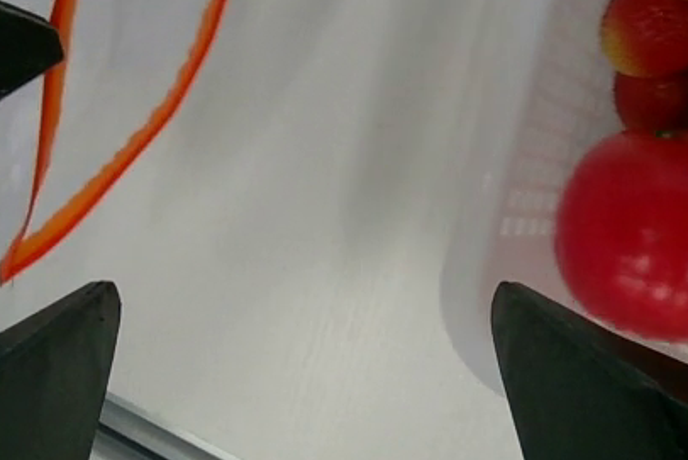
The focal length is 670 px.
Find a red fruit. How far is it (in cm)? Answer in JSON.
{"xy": [660, 223], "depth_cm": 21.6}
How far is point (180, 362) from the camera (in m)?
0.399
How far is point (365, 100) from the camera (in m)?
0.342
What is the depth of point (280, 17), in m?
0.361
